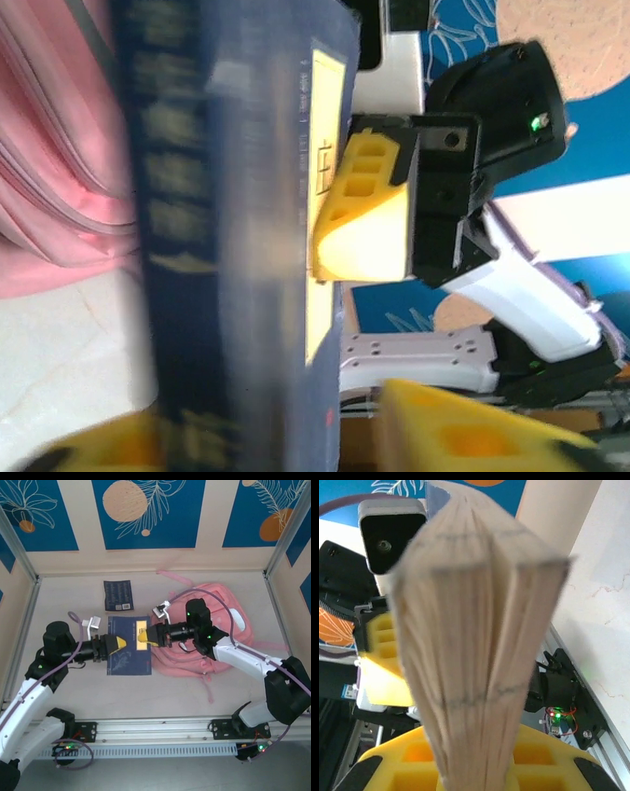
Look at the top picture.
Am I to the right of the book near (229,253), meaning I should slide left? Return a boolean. true
